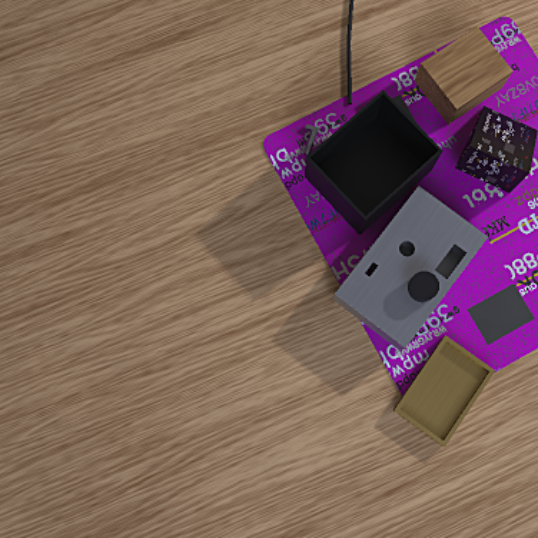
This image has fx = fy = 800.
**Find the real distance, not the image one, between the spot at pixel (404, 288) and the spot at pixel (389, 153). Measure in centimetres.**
16.2 centimetres

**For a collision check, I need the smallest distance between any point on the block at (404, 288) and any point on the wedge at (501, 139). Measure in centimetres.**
5.4 centimetres

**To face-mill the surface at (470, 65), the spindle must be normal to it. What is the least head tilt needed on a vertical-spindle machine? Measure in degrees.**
0 deg

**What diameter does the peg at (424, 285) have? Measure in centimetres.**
3.0 centimetres

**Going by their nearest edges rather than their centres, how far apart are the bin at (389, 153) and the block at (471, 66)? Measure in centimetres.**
5.2 centimetres

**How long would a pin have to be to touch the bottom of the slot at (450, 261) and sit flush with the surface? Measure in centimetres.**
2.9 centimetres

